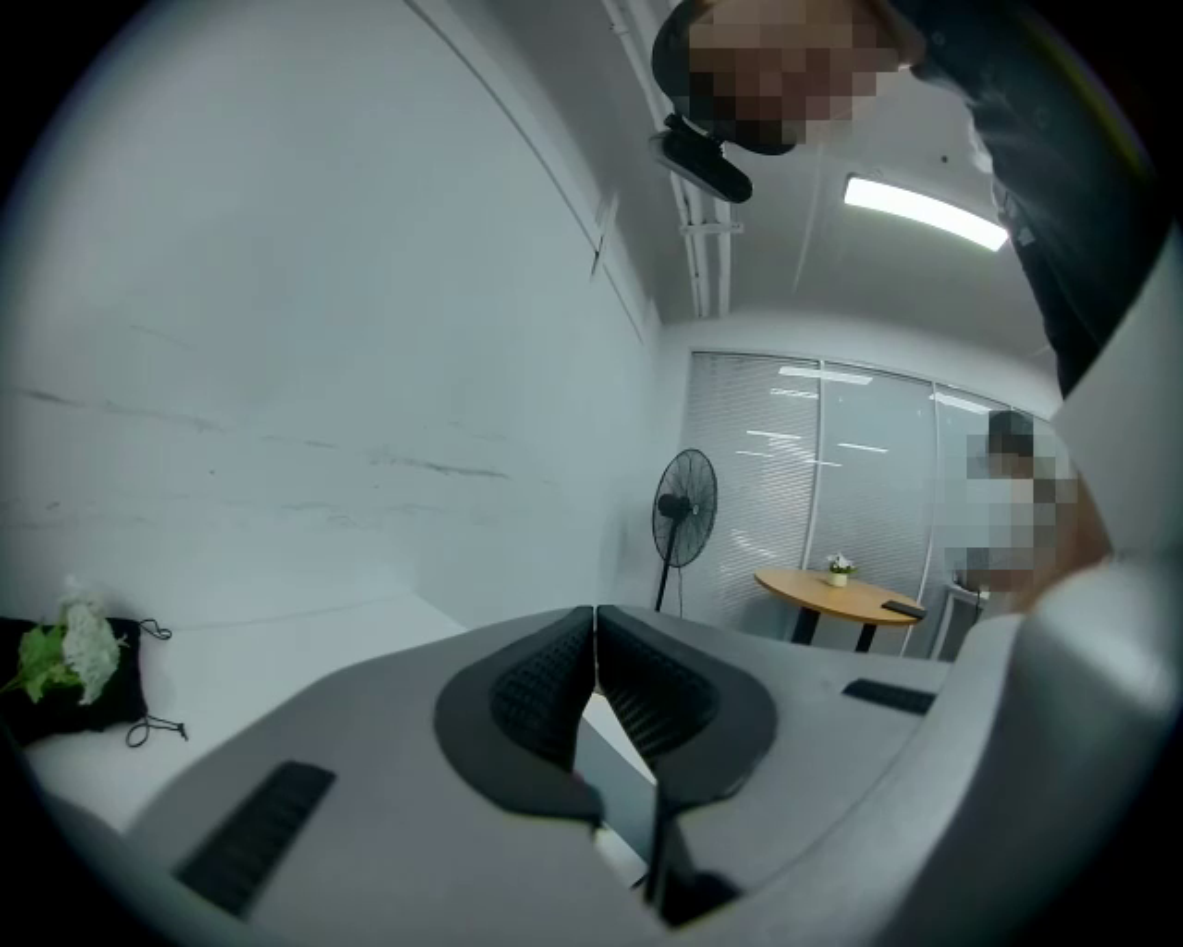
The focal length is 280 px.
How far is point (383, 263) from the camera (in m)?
0.39
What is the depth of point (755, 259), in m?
2.11
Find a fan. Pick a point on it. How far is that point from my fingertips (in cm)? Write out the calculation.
Where the fingertips would meet: pixel (612, 600), depth ≈ 11.0 cm
Fan: pixel (688, 491), depth ≈ 190.4 cm
Ahead = object depth - fingertip depth = 190.4 - 11.0 = 179.4 cm
Right of the fingertips ≈ 66.4 cm
Down from the fingertips ≈ 8.1 cm
Distance = sqrt(ahead^2 + right^2 + down^2) = sqrt(179.4^2 + 66.4^2 + 8.1^2) = 191.5 cm
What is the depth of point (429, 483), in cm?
59.0
